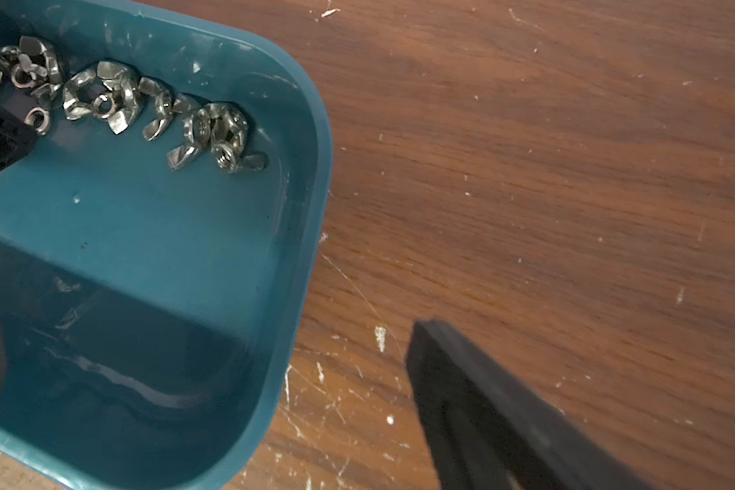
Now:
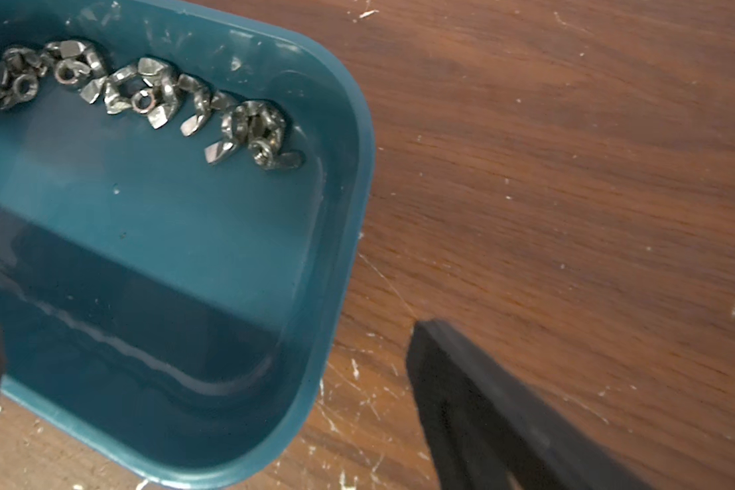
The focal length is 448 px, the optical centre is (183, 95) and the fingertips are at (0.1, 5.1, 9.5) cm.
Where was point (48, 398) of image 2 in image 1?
out of view
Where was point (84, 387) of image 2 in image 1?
[40, 408]
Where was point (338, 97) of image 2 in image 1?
[298, 99]
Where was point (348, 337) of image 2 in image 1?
[313, 340]
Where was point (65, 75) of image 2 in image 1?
[22, 79]
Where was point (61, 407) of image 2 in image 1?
[11, 434]
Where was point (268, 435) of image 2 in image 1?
[233, 445]
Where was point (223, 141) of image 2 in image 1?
[185, 145]
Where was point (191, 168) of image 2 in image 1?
[153, 174]
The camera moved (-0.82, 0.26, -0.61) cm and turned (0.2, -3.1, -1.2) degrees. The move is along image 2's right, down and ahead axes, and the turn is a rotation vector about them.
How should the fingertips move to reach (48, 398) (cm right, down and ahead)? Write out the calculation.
Same point in image 1: out of view, so can't triangulate
Depth ≈ 16.6 cm
Right of the camera ≈ -5.1 cm
Down from the camera ≈ 10.5 cm
From the fingertips = (right, down, depth) - fingertips = (-5.1, 10.5, 16.6) - (0.1, 5.1, 9.5) = (-5.2, 5.4, 7.1) cm
Is that point where the fingertips would close? no
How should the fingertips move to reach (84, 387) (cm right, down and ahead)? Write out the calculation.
Same point in image 1: (40, 408)
Lens distortion: small
Corrected for the turn = (40, 408) rotated by (-0.2, 3.1, 1.2) degrees = (60, 403)
Disparity in x = 60 - 84 = -24 px
Pixels from centre = 60 - 183 = -123 px
Depth = (focal length × move right - pixels from centre × move ahead) / disparity = (448 × (-0.82) - (-123) × (-0.61)) / (-24) = (-367.36 - 75.03) / (-24) = -442.39 / (-24) = 18.4 cm
Right of the camera ≈ -4.1 cm
Down from the camera ≈ 11.3 cm
From the fingertips = (right, down, depth) - fingertips = (-4.1, 11.3, 18.4) - (0.1, 5.1, 9.5) = (-4.2, 6.2, 8.9) cm
Is that point where the fingertips would close? no
